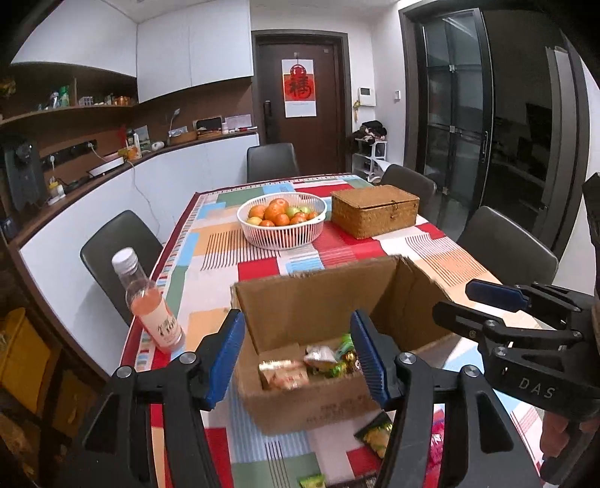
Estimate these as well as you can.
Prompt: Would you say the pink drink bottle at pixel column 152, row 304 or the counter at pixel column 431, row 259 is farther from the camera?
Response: The counter.

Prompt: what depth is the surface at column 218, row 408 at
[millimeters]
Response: About 265mm.

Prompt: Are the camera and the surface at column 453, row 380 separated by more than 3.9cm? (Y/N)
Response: Y.

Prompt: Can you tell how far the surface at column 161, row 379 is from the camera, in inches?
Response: About 2.6in.

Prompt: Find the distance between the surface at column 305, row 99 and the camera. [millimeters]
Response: About 2014mm.

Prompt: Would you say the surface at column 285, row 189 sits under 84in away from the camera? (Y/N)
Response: Y.

